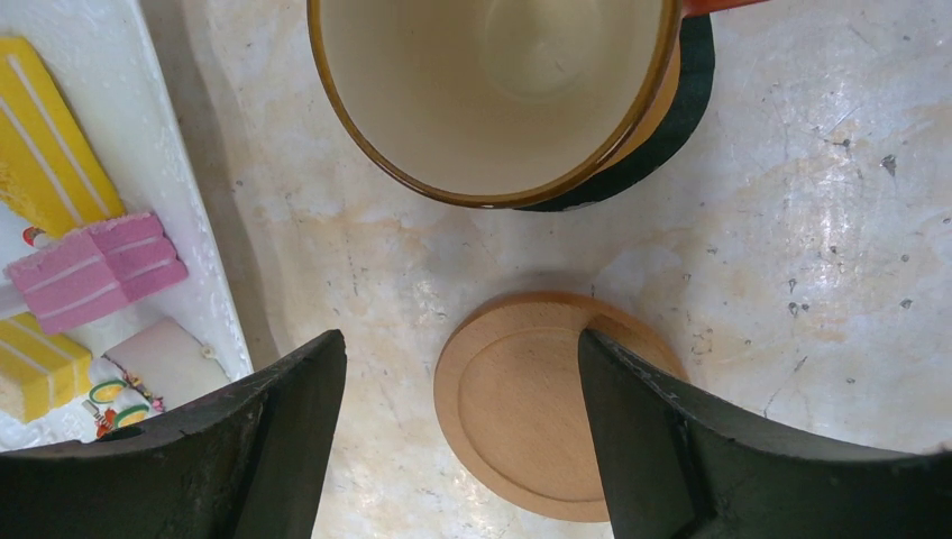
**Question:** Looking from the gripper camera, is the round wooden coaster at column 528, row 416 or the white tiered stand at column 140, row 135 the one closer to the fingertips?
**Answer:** round wooden coaster

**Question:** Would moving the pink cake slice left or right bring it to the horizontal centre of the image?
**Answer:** right

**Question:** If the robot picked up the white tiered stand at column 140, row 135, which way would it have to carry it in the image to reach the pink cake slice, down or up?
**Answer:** down

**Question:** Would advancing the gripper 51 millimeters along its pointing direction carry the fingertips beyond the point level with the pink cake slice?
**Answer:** Yes.

